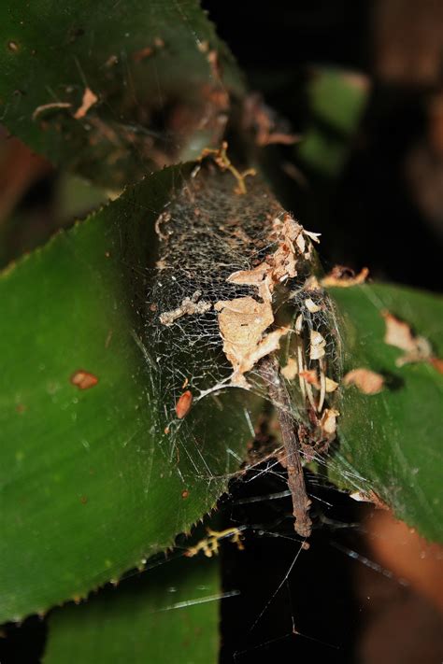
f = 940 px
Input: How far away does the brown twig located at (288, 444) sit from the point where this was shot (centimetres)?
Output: 27 centimeters.
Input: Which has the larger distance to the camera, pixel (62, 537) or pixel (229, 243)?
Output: Pixel (229, 243).
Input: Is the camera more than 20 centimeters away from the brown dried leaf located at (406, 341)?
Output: Yes.
